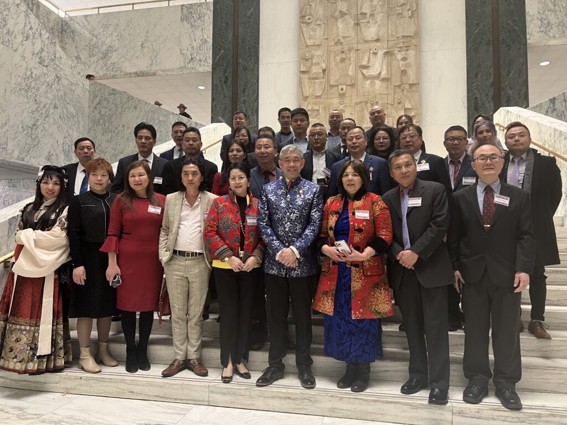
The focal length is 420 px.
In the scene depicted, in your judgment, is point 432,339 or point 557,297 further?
point 557,297

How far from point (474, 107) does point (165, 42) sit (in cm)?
744

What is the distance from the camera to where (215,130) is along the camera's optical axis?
293 inches

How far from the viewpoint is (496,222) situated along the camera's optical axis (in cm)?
279

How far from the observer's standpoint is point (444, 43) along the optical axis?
788cm

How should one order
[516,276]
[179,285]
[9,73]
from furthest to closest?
1. [9,73]
2. [179,285]
3. [516,276]

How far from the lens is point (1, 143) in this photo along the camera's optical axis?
7.48m

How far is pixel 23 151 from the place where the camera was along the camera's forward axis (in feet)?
25.8

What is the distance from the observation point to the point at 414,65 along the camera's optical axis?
7.85 m

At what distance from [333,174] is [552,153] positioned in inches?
133

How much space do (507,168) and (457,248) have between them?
1.08 meters

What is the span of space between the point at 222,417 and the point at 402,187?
203 centimetres

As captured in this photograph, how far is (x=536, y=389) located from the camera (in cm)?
292

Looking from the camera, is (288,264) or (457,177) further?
(457,177)

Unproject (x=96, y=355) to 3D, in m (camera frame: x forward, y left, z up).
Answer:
(3.56, 1.57, -1.20)

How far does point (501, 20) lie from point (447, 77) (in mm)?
1413

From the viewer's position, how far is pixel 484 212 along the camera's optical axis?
9.45 ft

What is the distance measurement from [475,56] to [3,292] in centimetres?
800

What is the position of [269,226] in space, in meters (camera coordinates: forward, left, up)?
(3.12, 0.10, -0.10)

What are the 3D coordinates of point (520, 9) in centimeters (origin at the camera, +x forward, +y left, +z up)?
(771, -431, 371)

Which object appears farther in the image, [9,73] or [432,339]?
[9,73]

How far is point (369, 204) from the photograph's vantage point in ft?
9.89

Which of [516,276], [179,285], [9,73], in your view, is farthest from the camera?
[9,73]
